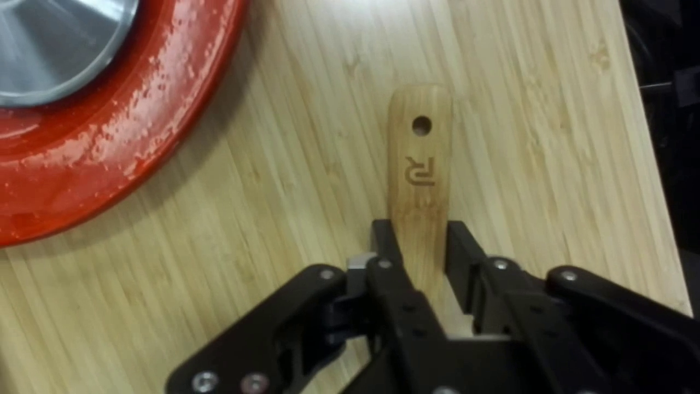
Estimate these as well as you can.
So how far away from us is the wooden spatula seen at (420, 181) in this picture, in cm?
15.8
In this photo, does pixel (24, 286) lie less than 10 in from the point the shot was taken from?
yep
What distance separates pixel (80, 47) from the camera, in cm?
16.4
